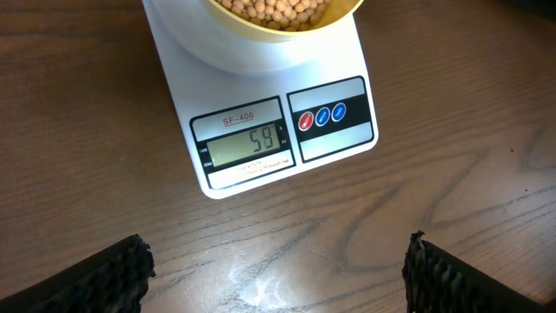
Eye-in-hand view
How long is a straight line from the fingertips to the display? 122 mm
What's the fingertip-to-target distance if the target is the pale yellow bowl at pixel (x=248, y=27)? 112 mm
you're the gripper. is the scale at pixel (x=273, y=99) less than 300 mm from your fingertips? yep
